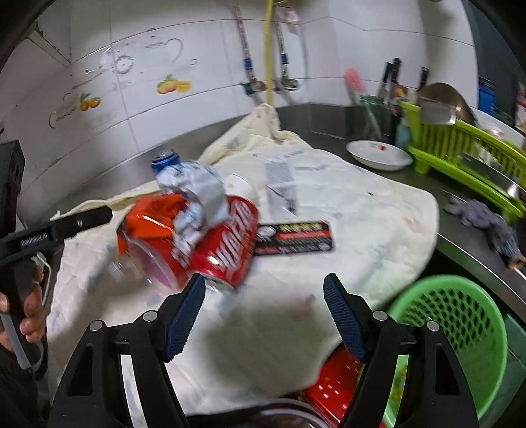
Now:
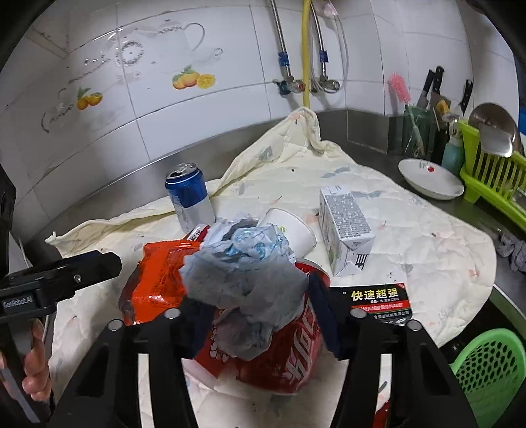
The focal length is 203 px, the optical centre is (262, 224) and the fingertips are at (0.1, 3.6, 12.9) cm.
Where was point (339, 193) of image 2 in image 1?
[278, 161]
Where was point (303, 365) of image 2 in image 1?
[233, 259]
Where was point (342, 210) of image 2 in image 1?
[274, 170]
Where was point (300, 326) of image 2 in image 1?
[229, 231]
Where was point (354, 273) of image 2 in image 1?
[289, 217]
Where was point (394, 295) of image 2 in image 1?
[317, 228]
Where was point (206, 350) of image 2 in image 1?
[169, 251]
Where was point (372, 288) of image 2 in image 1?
[299, 223]
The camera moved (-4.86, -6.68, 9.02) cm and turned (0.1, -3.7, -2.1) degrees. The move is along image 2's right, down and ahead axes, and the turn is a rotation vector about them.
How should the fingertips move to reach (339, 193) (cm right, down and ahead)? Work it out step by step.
Match in image 1: (278, 161)
Lens distortion: too large to triangulate
Depth by eye: about 25.4 cm
Right of the camera: about 10.3 cm
Down from the camera: about -4.1 cm
From the fingertips = (right, down, depth) - fingertips = (10.3, -4.1, 25.4) - (0.1, 3.6, 12.9) = (10.2, -7.7, 12.5) cm
Between the fingers? no
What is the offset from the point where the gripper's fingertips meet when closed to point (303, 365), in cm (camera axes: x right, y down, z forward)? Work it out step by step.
Match in image 1: (233, 259)
Lens distortion: too large to triangulate
Depth by eye: about 11.9 cm
Right of the camera: about 3.0 cm
Down from the camera: about 10.2 cm
From the fingertips = (right, down, depth) - fingertips = (3.0, 10.2, 11.9) - (0.1, 3.6, 12.9) = (2.9, 6.6, -1.0) cm
Between the fingers? no
